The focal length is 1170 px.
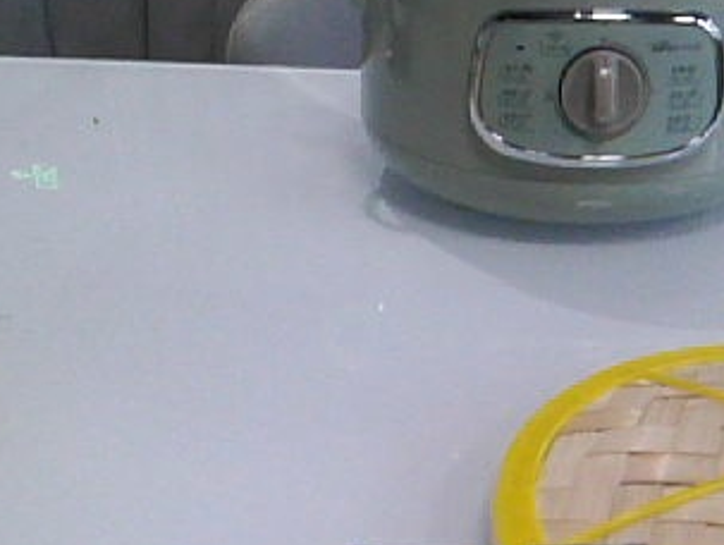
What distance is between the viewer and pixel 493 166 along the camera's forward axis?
0.575m

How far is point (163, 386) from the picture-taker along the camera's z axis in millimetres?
485

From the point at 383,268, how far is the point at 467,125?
0.266 ft

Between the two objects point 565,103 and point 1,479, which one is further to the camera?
point 565,103

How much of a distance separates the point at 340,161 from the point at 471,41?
16.9 centimetres

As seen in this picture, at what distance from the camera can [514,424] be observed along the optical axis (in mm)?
450

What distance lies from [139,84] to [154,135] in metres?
0.105

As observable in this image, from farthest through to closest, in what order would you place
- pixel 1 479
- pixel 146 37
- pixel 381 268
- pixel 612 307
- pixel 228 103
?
pixel 146 37 → pixel 228 103 → pixel 381 268 → pixel 612 307 → pixel 1 479

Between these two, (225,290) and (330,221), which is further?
(330,221)

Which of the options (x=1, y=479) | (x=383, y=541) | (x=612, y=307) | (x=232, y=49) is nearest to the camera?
(x=383, y=541)

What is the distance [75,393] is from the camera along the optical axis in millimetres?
482

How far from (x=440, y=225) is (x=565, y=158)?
0.301 feet

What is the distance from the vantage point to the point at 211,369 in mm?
496

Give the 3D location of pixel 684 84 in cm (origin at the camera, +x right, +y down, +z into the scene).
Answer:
(15.1, -8.8, 54.3)

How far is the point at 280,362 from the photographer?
0.500 metres

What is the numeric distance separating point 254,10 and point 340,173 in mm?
315

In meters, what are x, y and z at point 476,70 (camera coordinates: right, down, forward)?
(0.054, -0.095, 0.558)

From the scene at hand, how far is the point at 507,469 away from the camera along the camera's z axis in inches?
15.35

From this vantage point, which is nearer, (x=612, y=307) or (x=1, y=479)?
(x=1, y=479)

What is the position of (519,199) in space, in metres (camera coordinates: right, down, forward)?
(0.078, -0.036, 0.581)

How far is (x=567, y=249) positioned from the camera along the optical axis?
59.1 cm

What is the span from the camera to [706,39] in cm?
53.9

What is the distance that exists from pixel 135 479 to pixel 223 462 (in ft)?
0.102
